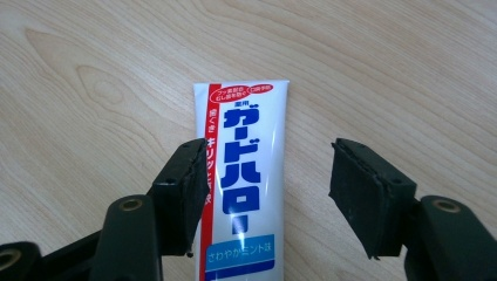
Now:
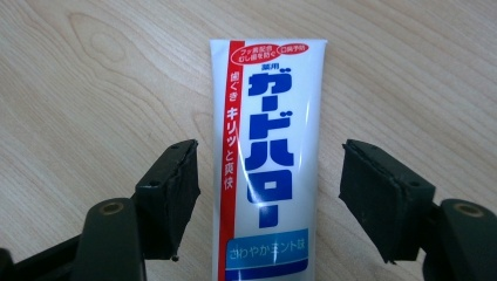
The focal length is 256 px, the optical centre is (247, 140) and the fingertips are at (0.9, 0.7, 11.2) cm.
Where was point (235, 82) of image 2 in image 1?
[213, 117]
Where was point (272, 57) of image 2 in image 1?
[243, 96]
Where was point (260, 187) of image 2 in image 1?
[233, 201]
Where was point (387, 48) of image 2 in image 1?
[340, 85]
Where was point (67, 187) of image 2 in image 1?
[69, 213]
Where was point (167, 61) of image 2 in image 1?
[158, 102]
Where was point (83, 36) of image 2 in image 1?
[88, 84]
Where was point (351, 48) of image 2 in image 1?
[310, 86]
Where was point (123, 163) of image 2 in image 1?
[120, 189]
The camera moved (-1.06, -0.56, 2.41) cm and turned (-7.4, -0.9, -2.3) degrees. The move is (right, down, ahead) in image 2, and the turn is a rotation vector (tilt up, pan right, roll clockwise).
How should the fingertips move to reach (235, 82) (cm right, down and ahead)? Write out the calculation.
Same point in image 1: (213, 117)
Lens distortion: small
Corrected for the turn = (213, 117) rotated by (7.4, 0.9, 2.3) degrees = (218, 82)
Parallax in x = 218 - 235 = -17 px
Pixels from centre = 218 - 247 = -29 px
Depth = (focal length * move right - pixels from centre * move ahead) / parallax = (256 * (-1.06) - (-29) * 2.41) / (-17) = (-271.36 - (-69.89)) / (-17) = -201.47 / (-17) = 11.9 cm
Right of the camera = (x - centre x) * depth / focal length = (235 - 247) * 11.9 / 256 = -0.6 cm
Down from the camera = (y - centre y) * depth / focal length = (82 - 140) * 11.9 / 256 = -2.7 cm
Offset = (right, down, depth) - fingertips = (-0.6, -2.7, 11.9) - (0.9, 0.7, 11.2) = (-1.5, -3.4, 0.7) cm
If I closed now, would that point be between the fingertips? no
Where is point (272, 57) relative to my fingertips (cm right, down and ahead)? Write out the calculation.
Same point in image 1: (243, 96)
Lens distortion: small
Corrected for the turn = (243, 96) rotated by (7.4, 0.9, 2.3) degrees = (249, 61)
Parallax in x = 249 - 272 = -23 px
Pixels from centre = 249 - 247 = 2 px
Depth = (focal length * move right - pixels from centre * move ahead) / parallax = (256 * (-1.06) - 2 * 2.41) / (-23) = (-271.36 - 4.82) / (-23) = -276.18 / (-23) = 12.0 cm
Right of the camera = (x - centre x) * depth / focal length = (272 - 247) * 12.0 / 256 = 1.2 cm
Down from the camera = (y - centre y) * depth / focal length = (57 - 140) * 12.0 / 256 = -3.9 cm
Offset = (right, down, depth) - fingertips = (1.2, -3.9, 12.0) - (0.9, 0.7, 11.2) = (0.3, -4.6, 0.8) cm
If I closed now, would that point be between the fingertips? no
